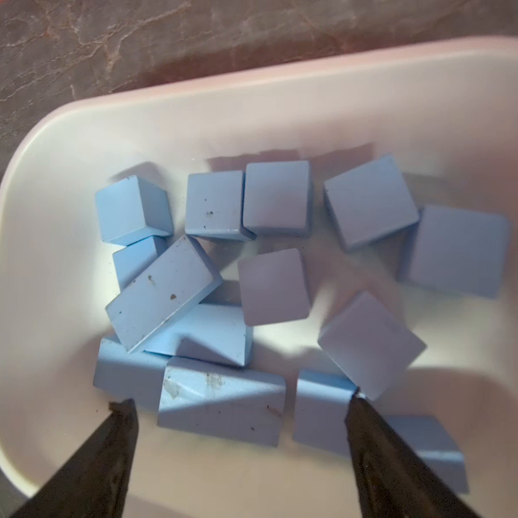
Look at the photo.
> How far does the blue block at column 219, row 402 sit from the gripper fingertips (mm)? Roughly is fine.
51
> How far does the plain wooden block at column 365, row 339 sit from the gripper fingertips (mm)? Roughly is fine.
60
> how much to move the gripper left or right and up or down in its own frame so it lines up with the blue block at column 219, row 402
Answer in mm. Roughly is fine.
10 to the left / 36 down
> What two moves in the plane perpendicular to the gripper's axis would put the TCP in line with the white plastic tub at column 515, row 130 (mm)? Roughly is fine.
95 to the right / 79 up
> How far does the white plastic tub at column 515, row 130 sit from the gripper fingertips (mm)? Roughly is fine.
132
